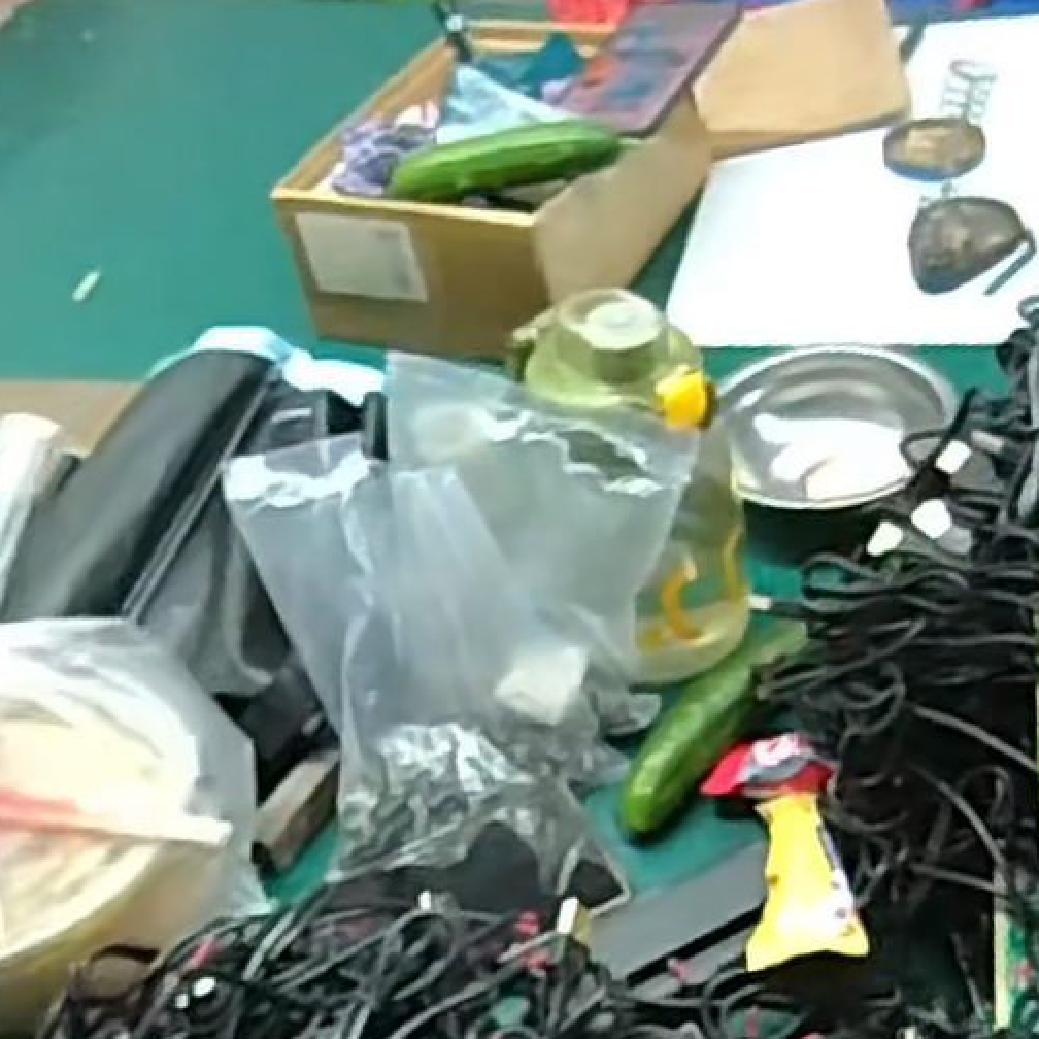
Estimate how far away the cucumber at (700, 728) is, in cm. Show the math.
Edge pixels: (785, 613), (622, 831)
Actual size ~ 11.5 cm
Size in the image = sqrt((785 - 622)**2 + (831 - 613)**2) = 272 px
Focal length ~ 1490 px
Depth = focal length * actual size / size in the image = 1490 * 11.5 / 272 = 63.0 cm
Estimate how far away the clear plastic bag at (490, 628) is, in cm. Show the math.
Edge pixels: (445, 360), (445, 868)
Actual size ~ 20.4 cm
Size in the image = 868 - 360 = 508 px
Depth = focal length * actual size / size in the image = 1490 * 20.4 / 508 = 59.8 cm
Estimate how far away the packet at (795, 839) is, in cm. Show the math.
Edge pixels: (757, 739), (808, 959)
Actual size ~ 8.5 cm
Size in the image = sqrt((808 - 757)**2 + (959 - 739)**2) = 226 px
Depth = focal length * actual size / size in the image = 1490 * 8.5 / 226 = 56.0 cm
